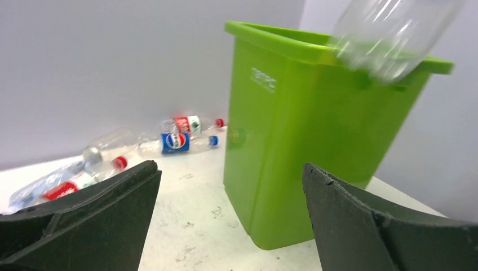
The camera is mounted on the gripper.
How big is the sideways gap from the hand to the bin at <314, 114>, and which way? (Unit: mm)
About 105 millimetres right.

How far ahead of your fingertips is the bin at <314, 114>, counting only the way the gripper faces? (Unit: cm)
Still 14.9 centimetres.

